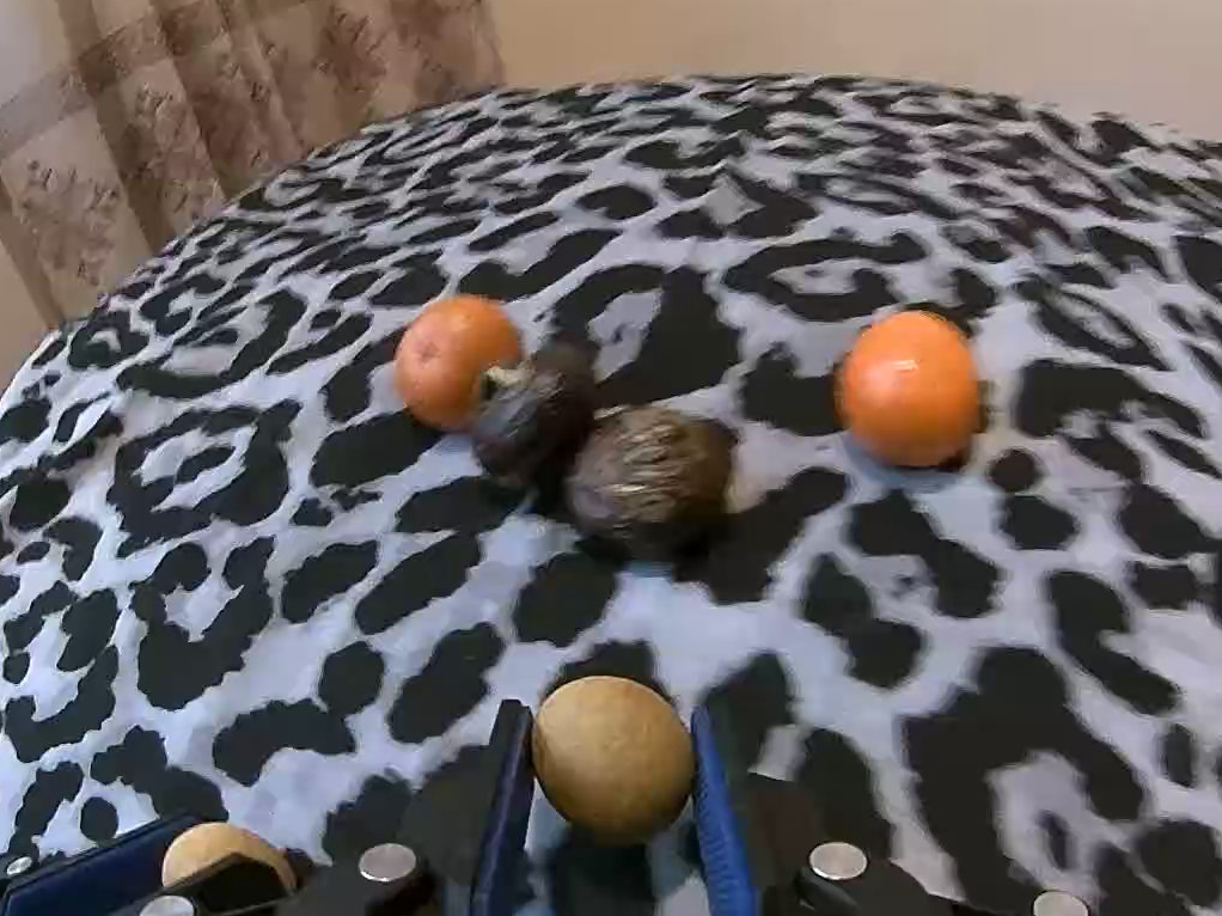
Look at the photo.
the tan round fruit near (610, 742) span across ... 3 cm.
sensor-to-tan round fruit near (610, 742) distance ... 11 cm.
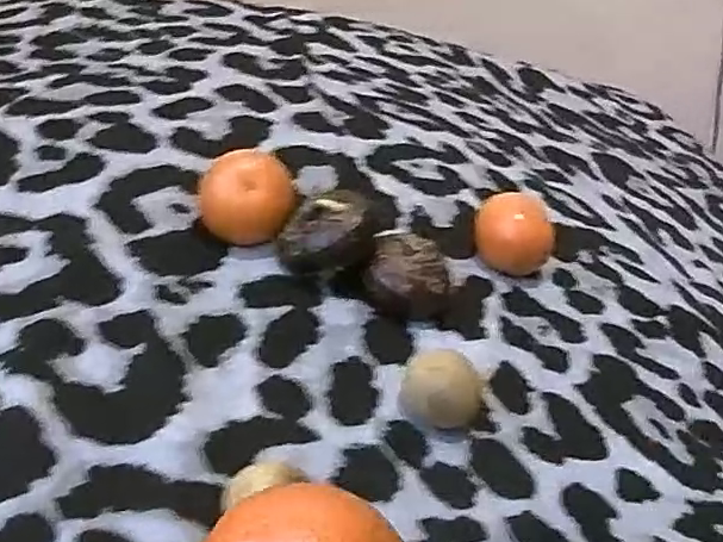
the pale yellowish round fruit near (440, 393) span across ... 3 cm.
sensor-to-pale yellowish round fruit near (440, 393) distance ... 25 cm.
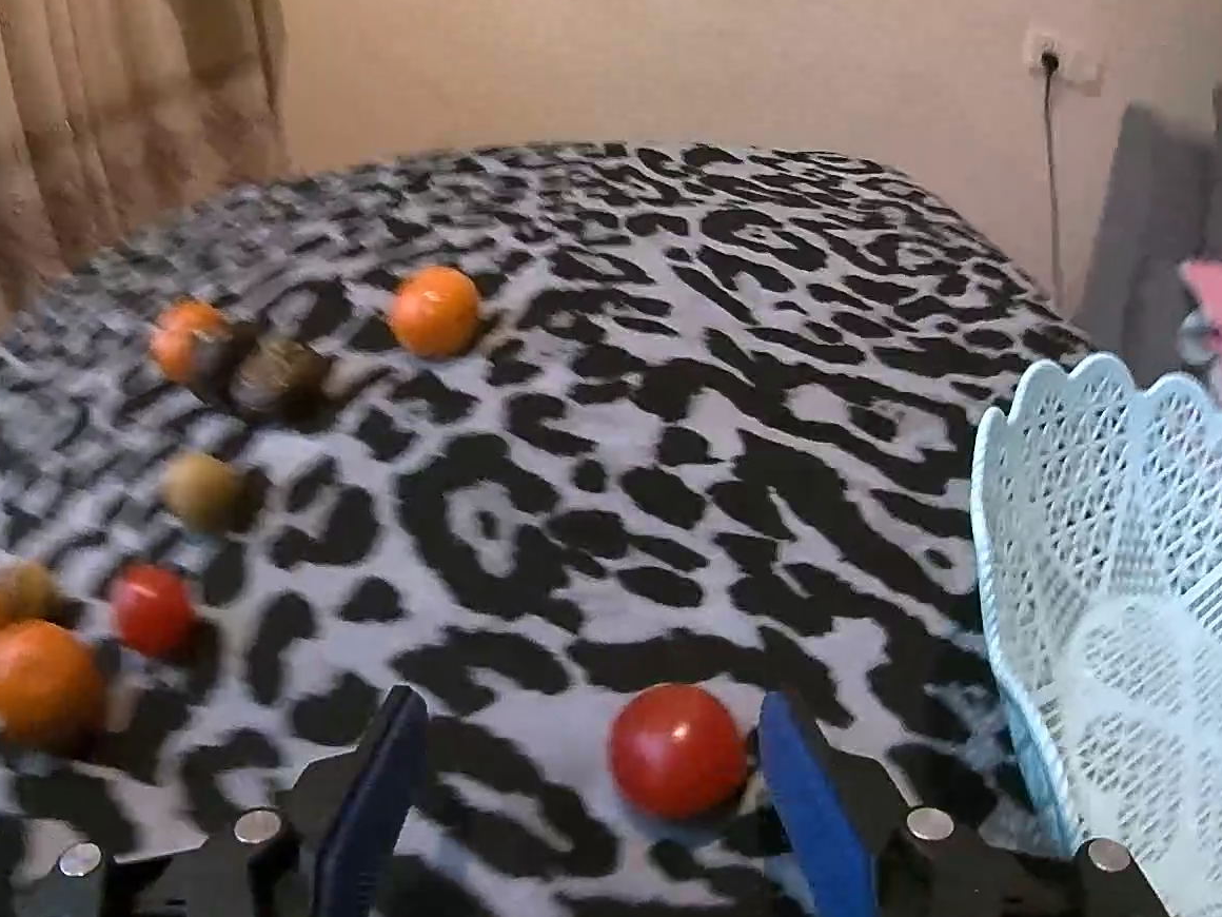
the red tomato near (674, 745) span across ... 3 cm.
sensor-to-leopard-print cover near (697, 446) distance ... 21 cm.
